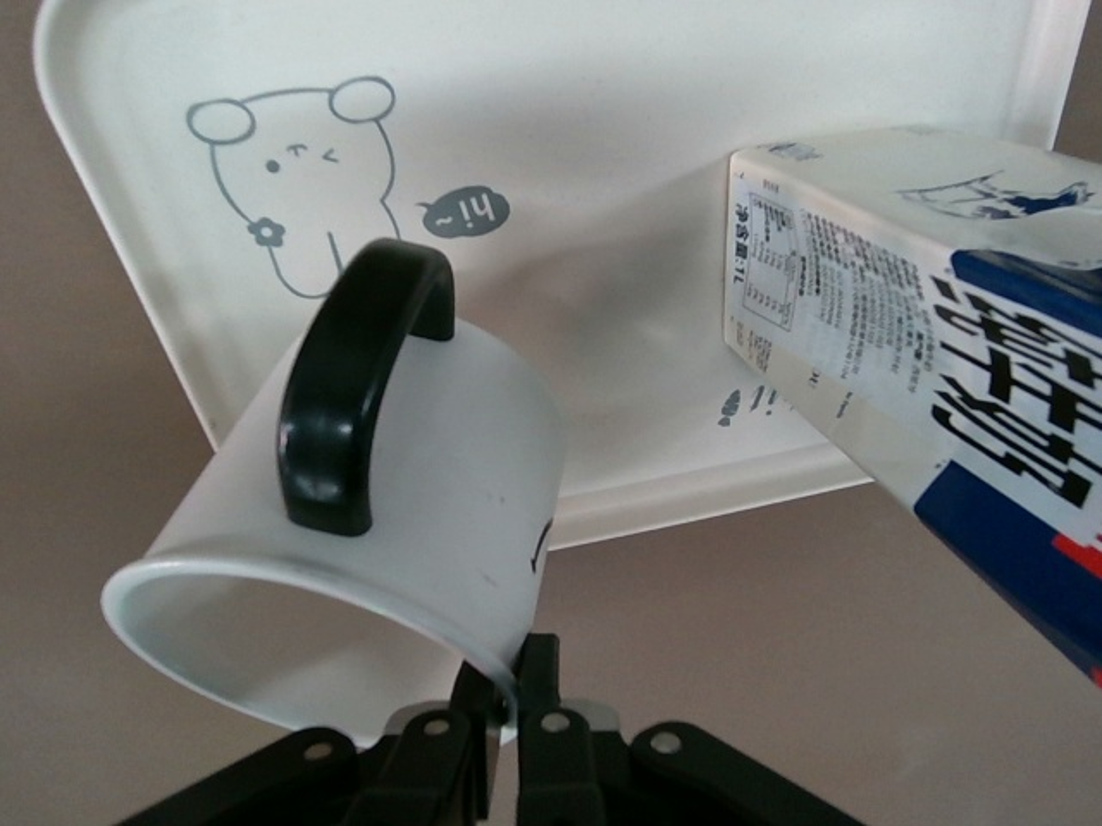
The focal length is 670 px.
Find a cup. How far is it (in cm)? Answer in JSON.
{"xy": [371, 517], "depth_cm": 12.3}
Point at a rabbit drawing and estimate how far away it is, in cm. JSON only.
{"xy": [297, 181], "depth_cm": 20.3}
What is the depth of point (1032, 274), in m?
0.125
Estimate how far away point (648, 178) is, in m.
0.220
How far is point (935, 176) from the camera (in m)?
0.177
